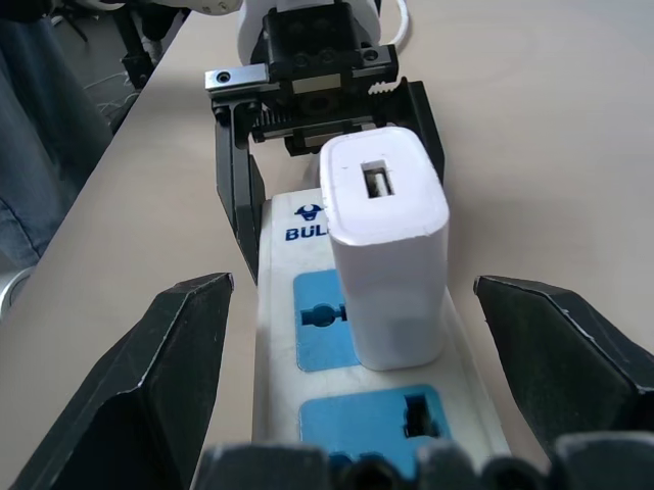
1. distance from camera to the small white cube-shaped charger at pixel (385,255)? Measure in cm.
7.3 cm
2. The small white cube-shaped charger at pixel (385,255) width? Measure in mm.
21 mm
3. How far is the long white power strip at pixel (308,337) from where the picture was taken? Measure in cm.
10.5 cm
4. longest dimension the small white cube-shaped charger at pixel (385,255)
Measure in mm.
56 mm
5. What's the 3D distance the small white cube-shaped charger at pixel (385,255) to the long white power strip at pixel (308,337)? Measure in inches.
1.6 in
